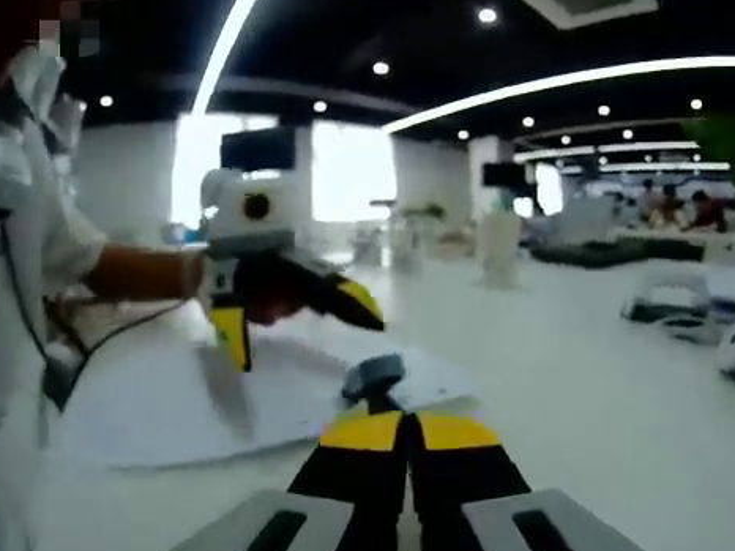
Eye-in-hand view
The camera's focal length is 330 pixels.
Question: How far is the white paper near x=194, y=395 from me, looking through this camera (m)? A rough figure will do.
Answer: Approx. 0.2 m

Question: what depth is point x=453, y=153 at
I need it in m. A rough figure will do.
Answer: Approx. 6.4 m

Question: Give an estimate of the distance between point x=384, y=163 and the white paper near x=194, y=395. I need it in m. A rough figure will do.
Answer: Approx. 5.8 m

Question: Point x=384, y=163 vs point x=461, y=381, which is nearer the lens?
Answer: Point x=461, y=381

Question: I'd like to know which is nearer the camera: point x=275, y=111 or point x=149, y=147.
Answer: Point x=149, y=147

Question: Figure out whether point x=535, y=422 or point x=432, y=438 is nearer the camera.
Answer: Point x=432, y=438

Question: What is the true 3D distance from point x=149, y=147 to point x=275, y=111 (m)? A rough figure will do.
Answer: Approx. 2.0 m

